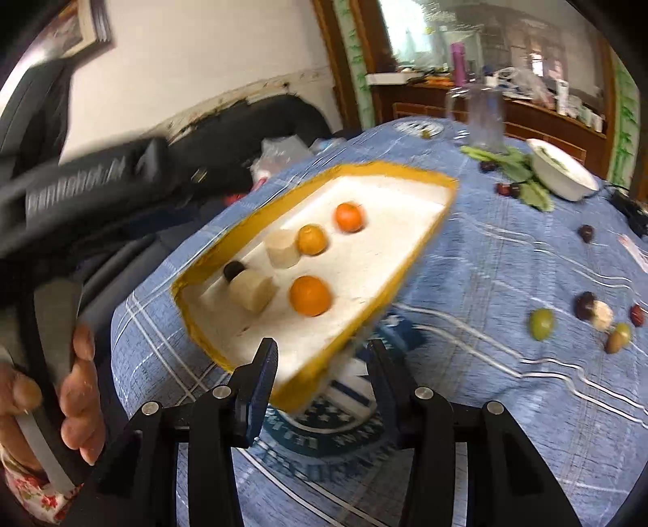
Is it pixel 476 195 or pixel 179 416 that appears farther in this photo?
pixel 476 195

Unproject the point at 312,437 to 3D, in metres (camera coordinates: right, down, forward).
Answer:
(-0.005, 0.105, 0.142)

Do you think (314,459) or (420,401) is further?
(314,459)

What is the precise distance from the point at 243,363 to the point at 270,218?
18.2 centimetres

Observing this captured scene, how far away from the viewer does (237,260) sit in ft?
0.93

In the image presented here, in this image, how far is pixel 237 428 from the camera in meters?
0.06

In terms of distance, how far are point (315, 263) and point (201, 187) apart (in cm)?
17.1

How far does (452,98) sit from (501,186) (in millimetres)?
215

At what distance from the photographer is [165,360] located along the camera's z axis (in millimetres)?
200

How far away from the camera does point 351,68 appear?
1112 millimetres

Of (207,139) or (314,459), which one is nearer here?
(314,459)

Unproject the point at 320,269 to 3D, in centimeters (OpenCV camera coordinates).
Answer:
(0.0, -1.0, 24.9)

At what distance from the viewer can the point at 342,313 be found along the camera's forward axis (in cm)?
20.6

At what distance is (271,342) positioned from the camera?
11.1cm

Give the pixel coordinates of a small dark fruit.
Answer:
(234, 270)

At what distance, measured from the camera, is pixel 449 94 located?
32.4 cm

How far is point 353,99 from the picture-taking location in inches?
49.61

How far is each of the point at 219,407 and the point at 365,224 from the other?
25.5 centimetres
